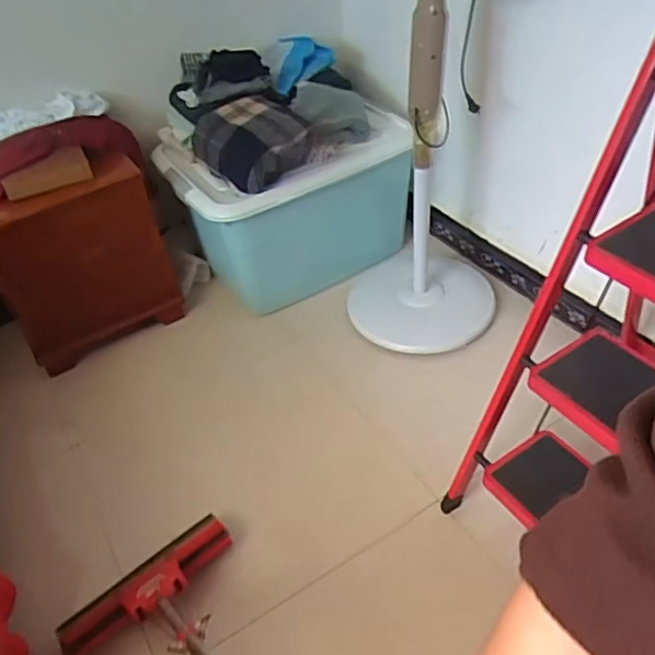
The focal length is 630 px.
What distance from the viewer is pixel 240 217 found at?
1429 mm

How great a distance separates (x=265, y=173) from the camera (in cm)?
147.3

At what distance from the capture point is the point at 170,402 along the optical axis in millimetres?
1571

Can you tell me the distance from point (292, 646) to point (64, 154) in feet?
3.689

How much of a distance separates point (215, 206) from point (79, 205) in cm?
30.6

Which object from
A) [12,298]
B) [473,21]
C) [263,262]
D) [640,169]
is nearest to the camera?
[640,169]

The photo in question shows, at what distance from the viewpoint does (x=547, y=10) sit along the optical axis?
4.065ft

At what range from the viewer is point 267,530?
1.315 metres

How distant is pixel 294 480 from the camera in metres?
1.405

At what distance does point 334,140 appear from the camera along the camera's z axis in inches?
62.09

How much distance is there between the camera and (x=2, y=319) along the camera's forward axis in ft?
5.553

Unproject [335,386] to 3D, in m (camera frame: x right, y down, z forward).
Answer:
(0.020, 0.145, 1.545)

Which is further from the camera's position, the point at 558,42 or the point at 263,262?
the point at 263,262

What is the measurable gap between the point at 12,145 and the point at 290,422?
0.884 m

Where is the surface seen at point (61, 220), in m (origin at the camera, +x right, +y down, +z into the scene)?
(-0.606, -0.244, 1.426)

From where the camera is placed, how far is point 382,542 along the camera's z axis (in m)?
1.193

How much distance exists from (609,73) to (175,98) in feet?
3.453

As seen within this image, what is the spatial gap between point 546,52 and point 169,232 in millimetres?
1048

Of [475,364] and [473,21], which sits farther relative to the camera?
[475,364]

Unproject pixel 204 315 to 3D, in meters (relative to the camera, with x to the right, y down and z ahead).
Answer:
(-0.335, -0.031, 1.698)

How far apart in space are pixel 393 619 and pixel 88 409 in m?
0.888

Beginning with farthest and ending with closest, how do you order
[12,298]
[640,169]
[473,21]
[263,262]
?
[263,262]
[12,298]
[473,21]
[640,169]

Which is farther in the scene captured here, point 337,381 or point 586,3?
point 337,381
